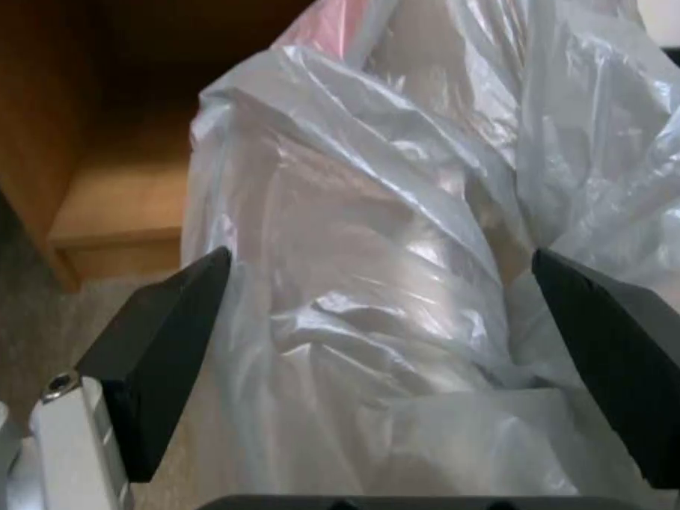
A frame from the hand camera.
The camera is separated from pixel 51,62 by 40.7cm.
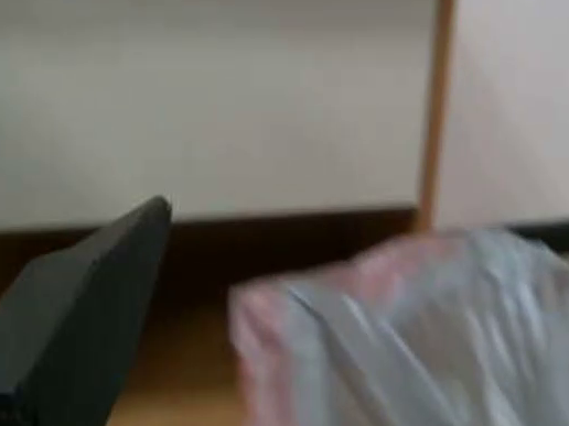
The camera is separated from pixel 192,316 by 63.7cm.
